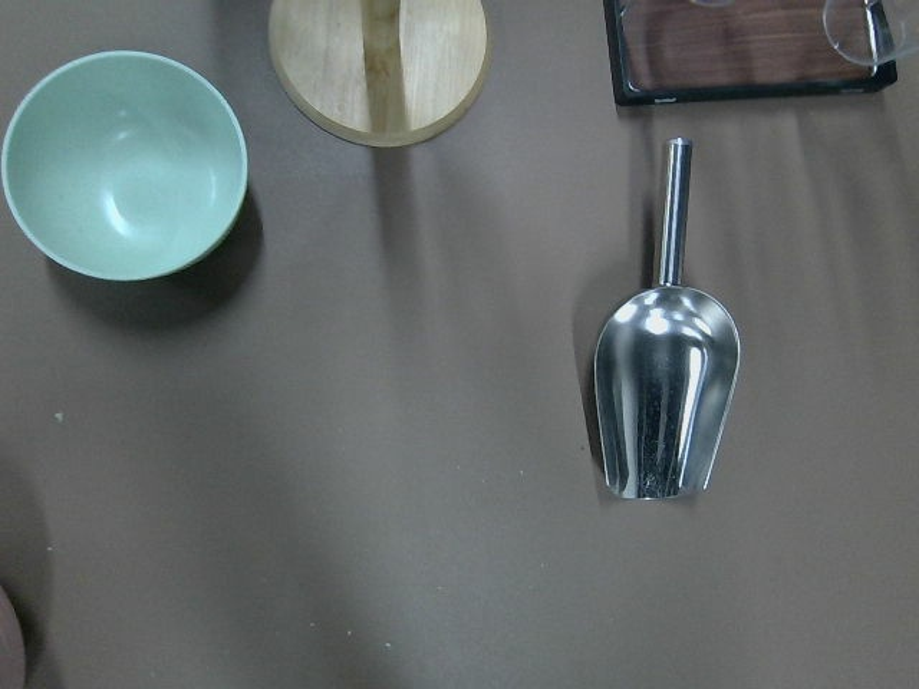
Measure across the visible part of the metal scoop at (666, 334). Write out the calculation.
Real span ≈ 21.8 cm
Opposite edges: (666, 165), (666, 497)
Span in the image = 497 - 165 = 332 px
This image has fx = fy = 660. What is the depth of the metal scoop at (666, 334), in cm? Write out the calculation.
Depth = focal length × real span / span in the image = 660 × 21.8 / 332 = 43.3 cm
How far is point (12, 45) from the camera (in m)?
0.429
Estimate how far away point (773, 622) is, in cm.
46.3
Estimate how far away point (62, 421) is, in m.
0.417
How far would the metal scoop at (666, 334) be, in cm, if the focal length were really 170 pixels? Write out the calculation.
Depth = focal length × real span / span in the image = 170 × 21.8 / 332 = 11.2 cm
